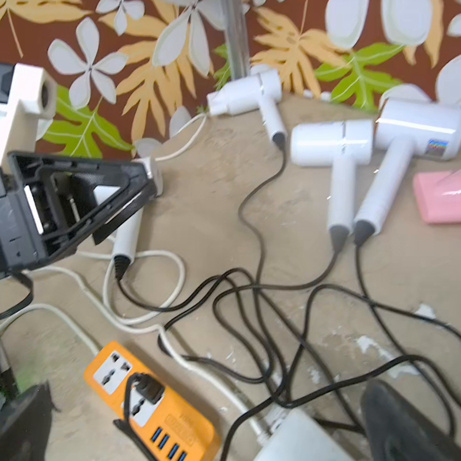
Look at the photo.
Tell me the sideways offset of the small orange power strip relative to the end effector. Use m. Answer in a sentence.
Measured sideways from the fingers, the position of the small orange power strip is 0.034 meters to the left.
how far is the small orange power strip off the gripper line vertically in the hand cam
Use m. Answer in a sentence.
Measured in the wrist cam image, the small orange power strip's vertical distance from the end effector's aim line is 0.208 meters down.
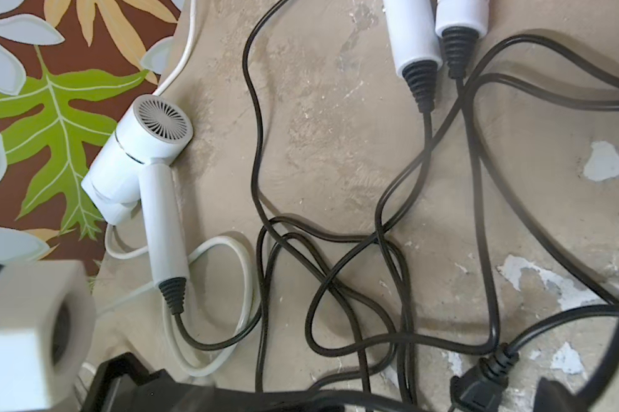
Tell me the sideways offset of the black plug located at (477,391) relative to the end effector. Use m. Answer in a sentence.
Measured sideways from the fingers, the position of the black plug located at (477,391) is 0.056 meters to the right.
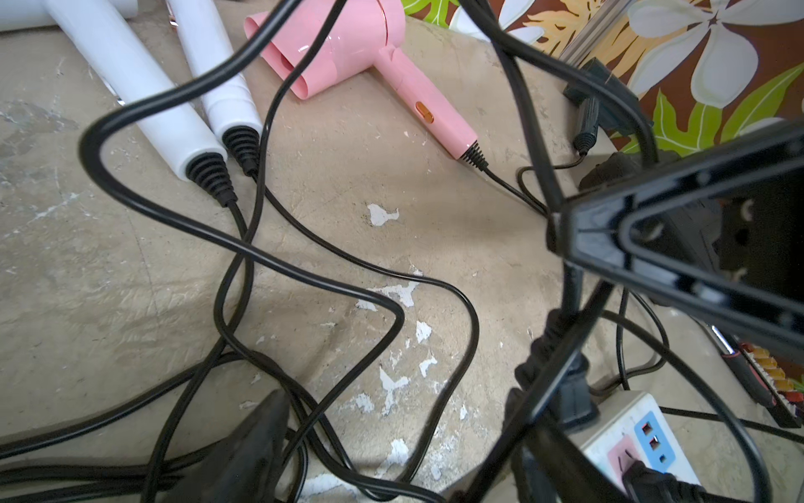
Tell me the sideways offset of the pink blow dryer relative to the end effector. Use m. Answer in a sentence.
Measured sideways from the fingers, the position of the pink blow dryer is 0.031 meters to the left.
